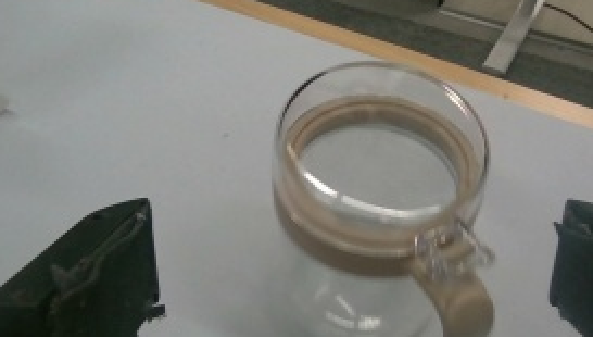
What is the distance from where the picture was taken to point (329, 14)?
160.8 cm

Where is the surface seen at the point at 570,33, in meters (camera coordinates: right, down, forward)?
(0.873, -0.429, 1.493)

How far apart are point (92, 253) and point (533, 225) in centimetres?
25.8

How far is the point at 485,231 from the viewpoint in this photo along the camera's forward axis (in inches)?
10.46

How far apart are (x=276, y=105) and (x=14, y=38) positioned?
9.45 inches

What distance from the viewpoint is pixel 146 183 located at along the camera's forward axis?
29.7 centimetres

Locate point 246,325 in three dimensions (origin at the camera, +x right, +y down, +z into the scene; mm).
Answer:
(-25, 79, 234)

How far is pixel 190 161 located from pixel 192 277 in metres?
0.085

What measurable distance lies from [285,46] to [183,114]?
10.7cm

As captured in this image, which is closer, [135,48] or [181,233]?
[181,233]

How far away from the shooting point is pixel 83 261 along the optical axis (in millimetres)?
72

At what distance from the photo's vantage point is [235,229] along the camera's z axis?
0.895 feet

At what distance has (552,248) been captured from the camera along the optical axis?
257 mm

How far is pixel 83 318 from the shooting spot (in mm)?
69

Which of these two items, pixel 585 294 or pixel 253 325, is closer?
pixel 585 294

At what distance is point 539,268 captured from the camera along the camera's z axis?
0.816ft

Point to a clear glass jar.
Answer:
(379, 211)

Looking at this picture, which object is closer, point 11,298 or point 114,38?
point 11,298
